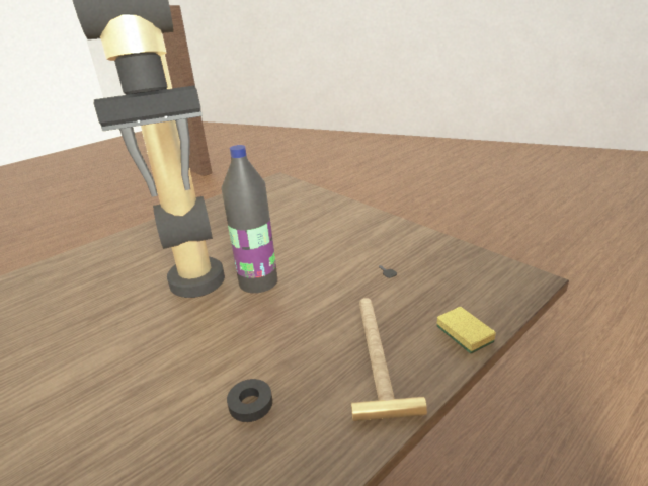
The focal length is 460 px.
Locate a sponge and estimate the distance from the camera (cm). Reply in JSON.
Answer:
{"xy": [466, 329], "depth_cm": 81.5}

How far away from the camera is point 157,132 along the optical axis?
2.761ft

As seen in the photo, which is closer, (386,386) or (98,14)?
(98,14)

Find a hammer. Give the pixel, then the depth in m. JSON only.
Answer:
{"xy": [382, 380], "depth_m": 0.723}

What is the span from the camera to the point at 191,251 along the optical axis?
0.96 metres

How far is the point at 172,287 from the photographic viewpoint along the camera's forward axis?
985mm

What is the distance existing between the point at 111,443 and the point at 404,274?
640 millimetres

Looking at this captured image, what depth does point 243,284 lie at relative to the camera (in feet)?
3.23

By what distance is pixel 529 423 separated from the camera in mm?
1502

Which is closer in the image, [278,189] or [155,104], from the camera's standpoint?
[155,104]

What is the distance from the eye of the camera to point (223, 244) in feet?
3.88

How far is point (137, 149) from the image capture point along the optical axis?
1.937ft

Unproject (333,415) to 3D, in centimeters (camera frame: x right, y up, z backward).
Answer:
(1.5, -26.5, -70.0)

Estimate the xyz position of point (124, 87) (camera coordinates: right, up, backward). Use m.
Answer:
(-0.246, 0.191, -0.562)

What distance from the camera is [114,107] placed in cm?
56.4

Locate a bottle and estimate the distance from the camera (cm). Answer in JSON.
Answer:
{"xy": [249, 224], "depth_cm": 90.5}

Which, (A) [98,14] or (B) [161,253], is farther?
(B) [161,253]

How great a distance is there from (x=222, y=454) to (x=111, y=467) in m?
0.15

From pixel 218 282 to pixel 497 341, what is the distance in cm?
58.1

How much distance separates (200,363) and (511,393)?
4.042 ft
